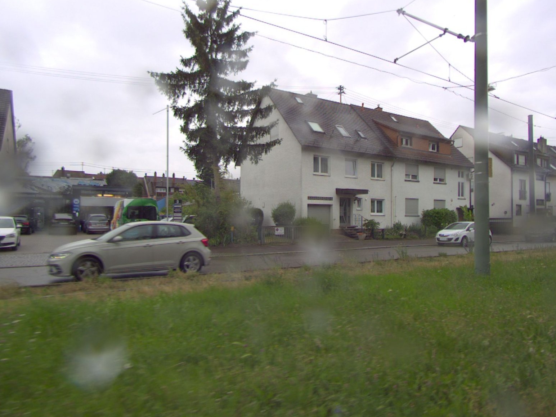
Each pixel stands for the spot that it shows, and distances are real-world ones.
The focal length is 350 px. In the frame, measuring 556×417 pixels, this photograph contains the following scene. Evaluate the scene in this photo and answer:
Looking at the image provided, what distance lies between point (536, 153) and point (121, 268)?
2008 inches

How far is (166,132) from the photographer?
18.1 m

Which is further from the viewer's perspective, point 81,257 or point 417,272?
point 81,257

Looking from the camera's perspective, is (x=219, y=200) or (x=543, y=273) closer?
(x=543, y=273)

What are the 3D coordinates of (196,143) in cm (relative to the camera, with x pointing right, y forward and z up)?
(-471, 2024, 360)

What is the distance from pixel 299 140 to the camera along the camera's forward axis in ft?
81.7

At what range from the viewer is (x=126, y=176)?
78.4 metres

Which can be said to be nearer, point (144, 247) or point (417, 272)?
point (417, 272)

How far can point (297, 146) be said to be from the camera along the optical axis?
25400 millimetres

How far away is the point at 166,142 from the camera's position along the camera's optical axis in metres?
18.1

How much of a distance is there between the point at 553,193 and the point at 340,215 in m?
34.3

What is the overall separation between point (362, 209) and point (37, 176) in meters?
33.8

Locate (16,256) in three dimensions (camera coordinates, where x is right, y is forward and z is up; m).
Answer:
(-9.60, 12.57, -1.71)

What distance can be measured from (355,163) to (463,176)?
14.3 m

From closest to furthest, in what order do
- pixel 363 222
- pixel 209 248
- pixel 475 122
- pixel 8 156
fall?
pixel 475 122, pixel 209 248, pixel 363 222, pixel 8 156

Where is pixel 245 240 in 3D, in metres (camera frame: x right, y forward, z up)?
(-1.80, 19.48, -1.70)

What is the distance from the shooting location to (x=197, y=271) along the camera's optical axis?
8.68 metres

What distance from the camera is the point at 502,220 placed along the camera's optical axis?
37.8 m

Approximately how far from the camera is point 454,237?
21877 millimetres

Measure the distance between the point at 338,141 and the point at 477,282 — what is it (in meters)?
21.3

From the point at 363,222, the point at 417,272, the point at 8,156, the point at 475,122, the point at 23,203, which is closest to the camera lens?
the point at 417,272

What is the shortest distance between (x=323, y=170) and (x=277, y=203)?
15.2 feet

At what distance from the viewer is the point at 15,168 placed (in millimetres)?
43485
